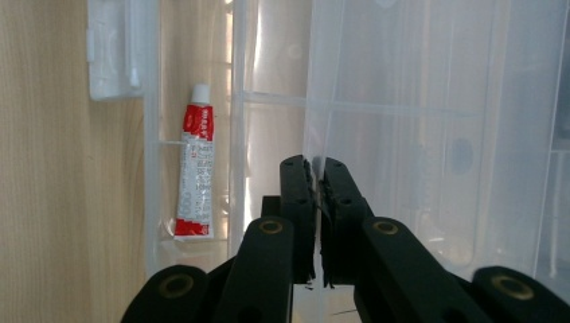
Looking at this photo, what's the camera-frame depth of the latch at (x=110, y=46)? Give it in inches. about 7.1in
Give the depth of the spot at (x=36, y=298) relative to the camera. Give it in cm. about 22.1cm
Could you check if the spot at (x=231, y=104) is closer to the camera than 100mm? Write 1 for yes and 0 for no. 0
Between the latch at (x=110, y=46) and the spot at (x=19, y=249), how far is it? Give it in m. about 0.167m
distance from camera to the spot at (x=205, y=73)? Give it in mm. about 259mm
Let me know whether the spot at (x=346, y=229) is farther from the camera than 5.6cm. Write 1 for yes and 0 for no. 1
